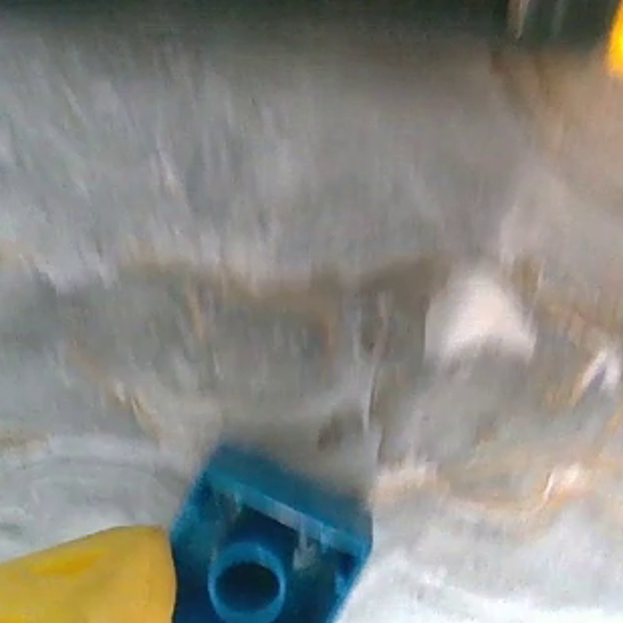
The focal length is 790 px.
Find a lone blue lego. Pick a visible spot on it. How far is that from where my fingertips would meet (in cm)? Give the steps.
Where the fingertips would meet: at (398, 567), depth ≈ 9.3 cm
Lone blue lego: at (267, 571), depth ≈ 13.7 cm
Ahead = object depth - fingertip depth = 13.7 - 9.3 = 4.4 cm
Right of the fingertips ≈ -2.2 cm
Down from the fingertips ≈ 1.7 cm
Distance = √(ahead² + right² + down²) = √(4.4² + (-2.2)² + 1.7²) = 5.2 cm
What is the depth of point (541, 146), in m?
0.15
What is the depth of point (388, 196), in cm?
15.2
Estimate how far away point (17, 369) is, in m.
0.15
